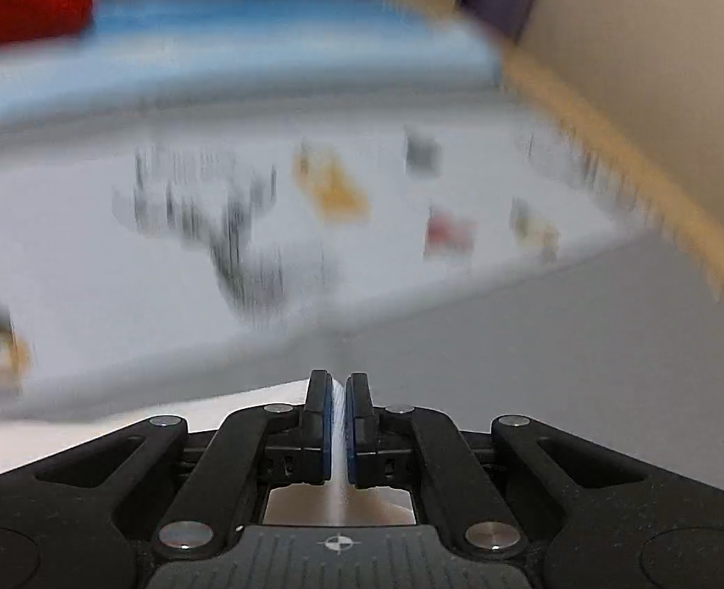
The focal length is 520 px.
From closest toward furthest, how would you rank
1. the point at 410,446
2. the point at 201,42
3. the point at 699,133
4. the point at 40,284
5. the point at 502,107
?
the point at 410,446
the point at 40,284
the point at 201,42
the point at 502,107
the point at 699,133

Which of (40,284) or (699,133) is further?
(699,133)

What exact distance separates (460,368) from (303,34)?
64.1cm

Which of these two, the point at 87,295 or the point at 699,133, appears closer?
the point at 87,295

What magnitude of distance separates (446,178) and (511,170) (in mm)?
129

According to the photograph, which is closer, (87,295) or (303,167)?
(87,295)

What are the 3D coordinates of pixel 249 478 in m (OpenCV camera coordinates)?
(-0.017, 0.028, 0.074)

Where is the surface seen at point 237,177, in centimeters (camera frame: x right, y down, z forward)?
(-13.3, -12.4, 53.7)

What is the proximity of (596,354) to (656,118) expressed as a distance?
0.892 m

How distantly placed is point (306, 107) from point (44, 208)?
38.2 cm

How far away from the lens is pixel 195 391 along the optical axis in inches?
14.10

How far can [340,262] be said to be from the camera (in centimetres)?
49.0

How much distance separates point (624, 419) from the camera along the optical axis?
0.449 meters

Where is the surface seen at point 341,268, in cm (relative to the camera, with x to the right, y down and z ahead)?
(-1.9, -2.5, 48.6)

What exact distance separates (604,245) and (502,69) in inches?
19.28

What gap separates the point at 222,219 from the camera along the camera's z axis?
48.8cm

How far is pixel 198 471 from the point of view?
0.074 metres

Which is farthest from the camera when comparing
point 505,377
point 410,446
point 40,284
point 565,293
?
point 565,293

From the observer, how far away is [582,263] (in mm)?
607

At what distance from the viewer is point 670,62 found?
3.276 feet

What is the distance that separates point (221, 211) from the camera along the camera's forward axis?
0.496m

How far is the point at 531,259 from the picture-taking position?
1.904 ft

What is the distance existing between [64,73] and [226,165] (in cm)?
30.0
